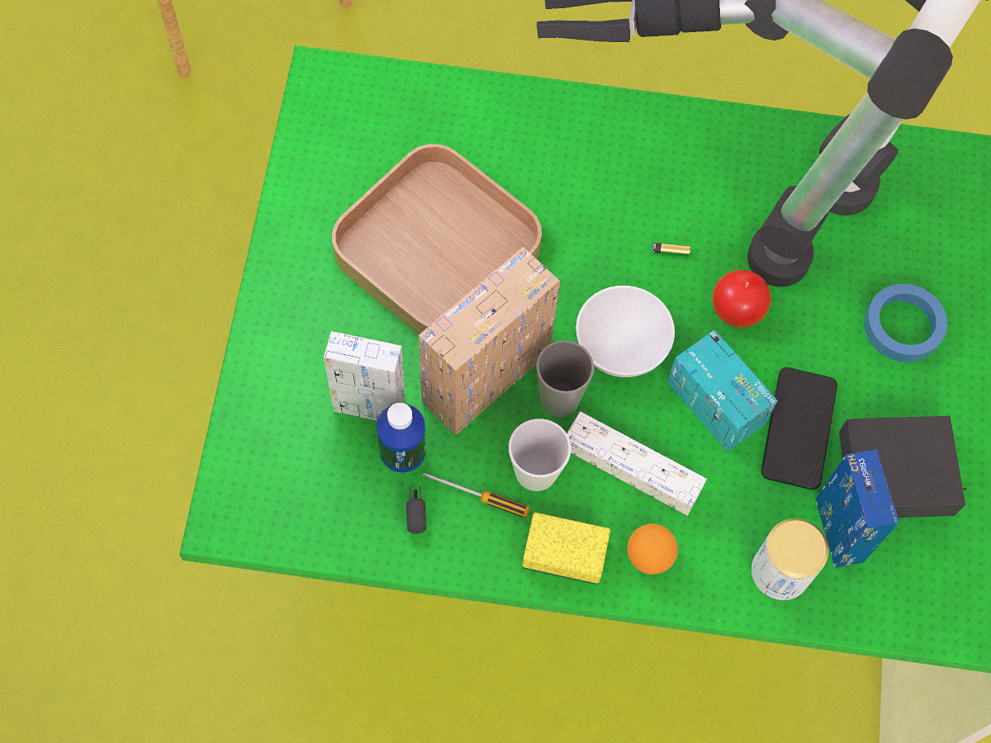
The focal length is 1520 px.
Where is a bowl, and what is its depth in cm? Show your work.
Pixel: (625, 330)
Edge pixels: (599, 291), (653, 369)
Span in pixels = sqrt((653 - 599)**2 + (369 - 291)**2) = 95 px
Actual span ~ 12.5 cm
Distance = focal length * actual span / span in pixels = 1520 * 12.5 / 95 = 200.0 cm
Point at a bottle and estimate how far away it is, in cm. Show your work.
Pixel: (401, 437)
Edge pixels: (378, 438), (425, 436)
Span in pixels = sqrt((425 - 378)**2 + (438 - 436)**2) = 47 px
Actual span ~ 5.8 cm
Distance = focal length * actual span / span in pixels = 1520 * 5.8 / 47 = 187.6 cm
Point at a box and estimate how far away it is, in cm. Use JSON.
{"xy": [856, 508], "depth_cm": 179.0}
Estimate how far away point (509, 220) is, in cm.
209.6
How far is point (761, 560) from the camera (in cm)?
184.2
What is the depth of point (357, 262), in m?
2.064
